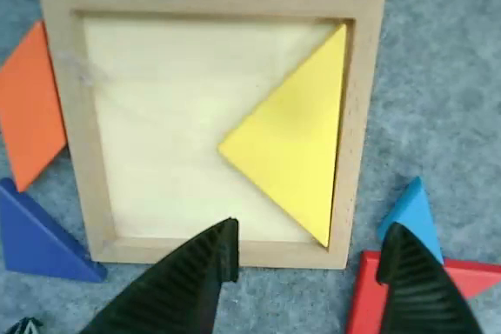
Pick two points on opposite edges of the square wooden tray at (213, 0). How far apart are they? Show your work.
Actual size ≈ 12.1 cm
Opposite edges: (63, 120), (364, 130)
Size in pixels = √((364 − 63)² + (130 − 120)²) = 301 px
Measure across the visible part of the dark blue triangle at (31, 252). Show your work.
Actual size ≈ 3.3 cm
Opposite edges: (13, 271), (59, 223)
Size in pixels = √((59 − 13)² + (271 − 223)²) = 66 px
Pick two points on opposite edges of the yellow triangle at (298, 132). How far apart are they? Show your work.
Actual size ≈ 4.1 cm
Opposite edges: (237, 126), (338, 136)
Size in pixels = √((338 − 237)² + (136 − 126)²) = 101 px
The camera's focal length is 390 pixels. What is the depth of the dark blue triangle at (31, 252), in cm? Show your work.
Depth = focal length × actual size ÷ size in pixels = 390 × 3.3 ÷ 66 = 19.5 cm
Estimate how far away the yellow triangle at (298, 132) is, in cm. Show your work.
Depth = focal length × actual size ÷ size in pixels = 390 × 4.1 ÷ 101 = 15.8 cm
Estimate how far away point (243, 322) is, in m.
0.210
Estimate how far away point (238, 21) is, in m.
0.145
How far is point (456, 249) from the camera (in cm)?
18.8
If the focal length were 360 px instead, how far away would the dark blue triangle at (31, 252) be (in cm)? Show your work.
Depth = focal length × actual size ÷ size in pixels = 360 × 3.3 ÷ 66 = 18.0 cm
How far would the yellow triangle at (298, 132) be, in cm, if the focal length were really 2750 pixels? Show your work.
Depth = focal length × actual size ÷ size in pixels = 2750 × 4.1 ÷ 101 = 111.6 cm
